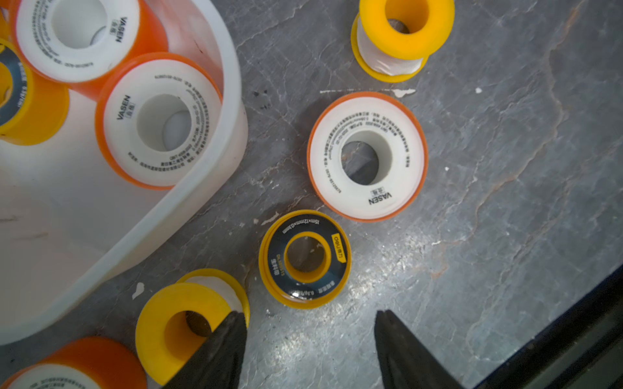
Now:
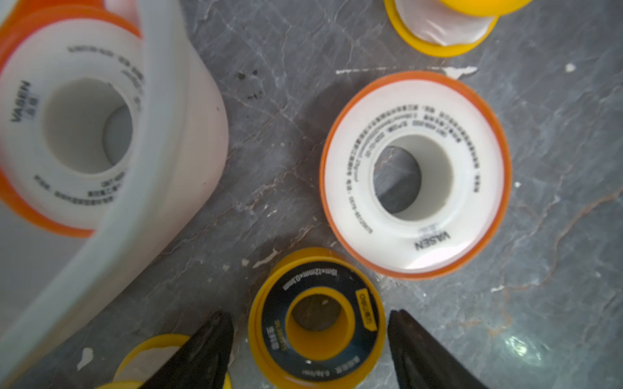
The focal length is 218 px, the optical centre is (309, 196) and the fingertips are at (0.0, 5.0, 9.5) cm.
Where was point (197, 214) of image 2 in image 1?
[223, 186]
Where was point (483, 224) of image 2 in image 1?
[412, 187]
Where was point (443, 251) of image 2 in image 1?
[387, 204]
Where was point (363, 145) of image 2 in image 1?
[334, 136]
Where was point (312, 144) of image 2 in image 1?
[303, 139]
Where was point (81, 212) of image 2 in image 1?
[156, 175]
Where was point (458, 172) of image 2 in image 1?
[395, 154]
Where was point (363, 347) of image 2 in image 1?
[337, 275]
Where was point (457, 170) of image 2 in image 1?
[394, 153]
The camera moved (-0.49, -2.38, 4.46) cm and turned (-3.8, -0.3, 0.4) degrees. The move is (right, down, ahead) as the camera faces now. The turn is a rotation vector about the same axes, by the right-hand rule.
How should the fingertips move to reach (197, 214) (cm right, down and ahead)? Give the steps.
Match in image 1: (223, 186)
Lens distortion: small
Without the rotation = (223, 186) rotated by (3.8, 0.3, -0.4) degrees = (224, 172)
Disparity in y = 172 - 214 = -42 px
Pixels from centre = 172 - 196 = -24 px
Depth = (focal length · move down - pixels from centre · move ahead) / disparity = (218 · (-2.38) - (-24) · 4.46) / (-42) = (-518.84 - (-107.04)) / (-42) = -411.8 / (-42) = 9.8 cm
Right of the camera = (x - centre x) · depth / focal length = (197 - 309) · 9.8 / 218 = -5.0 cm
Down from the camera = (y - centre y) · depth / focal length = (214 - 196) · 9.8 / 218 = 0.8 cm
From the fingertips = (right, down, depth) - fingertips = (-5.0, 0.8, 9.8) - (0.0, 5.0, 9.5) = (-5.0, -4.2, 0.3) cm
Between the fingers? no
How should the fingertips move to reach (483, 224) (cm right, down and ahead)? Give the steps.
Match in image 1: (412, 187)
Lens distortion: small
Without the rotation = (412, 187) rotated by (3.8, 0.3, -0.4) degrees = (414, 172)
Disparity in x = 414 - 483 = -69 px
Pixels from centre = 414 - 309 = 105 px
Depth = (focal length · move right - pixels from centre · move ahead) / disparity = (218 · (-0.49) - 105 · 4.46) / (-69) = (-106.82 - 468.3) / (-69) = -575.12 / (-69) = 8.3 cm
Right of the camera = (x - centre x) · depth / focal length = (483 - 309) · 8.3 / 218 = 6.6 cm
Down from the camera = (y - centre y) · depth / focal length = (224 - 196) · 8.3 / 218 = 1.1 cm
From the fingertips = (right, down, depth) - fingertips = (6.6, 1.1, 8.3) - (0.0, 5.0, 9.5) = (6.6, -3.9, -1.2) cm
Between the fingers? no
